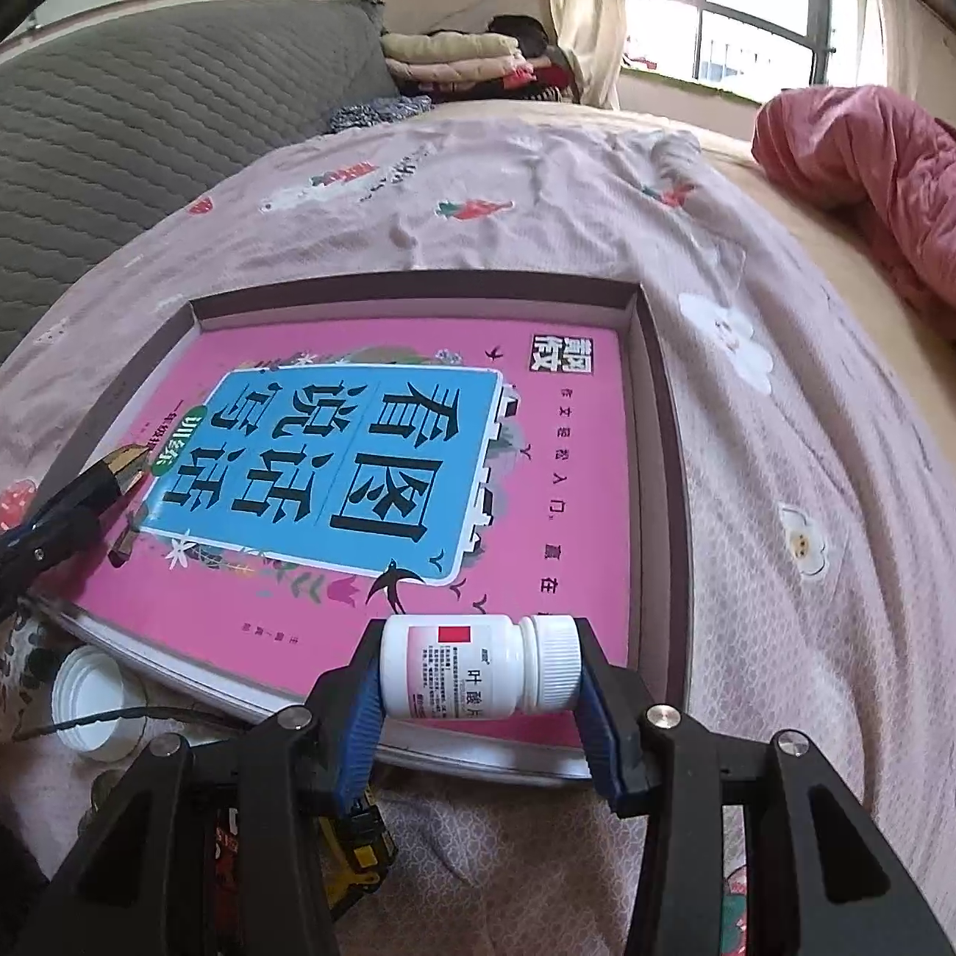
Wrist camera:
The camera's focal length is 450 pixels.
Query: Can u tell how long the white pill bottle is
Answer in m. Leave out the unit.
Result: 0.046
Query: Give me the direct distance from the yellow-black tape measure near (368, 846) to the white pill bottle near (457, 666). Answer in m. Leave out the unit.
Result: 0.058
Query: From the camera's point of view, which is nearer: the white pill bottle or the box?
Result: white pill bottle
